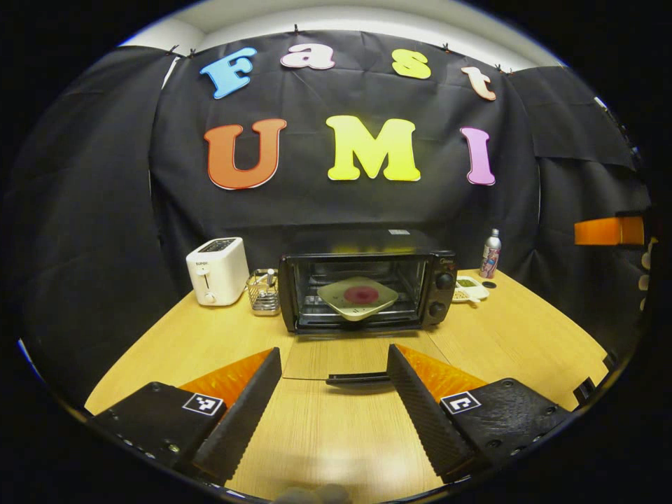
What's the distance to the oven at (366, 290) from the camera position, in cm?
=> 45.3cm
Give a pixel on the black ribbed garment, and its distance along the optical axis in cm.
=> I don't see the black ribbed garment anywhere in the frame.
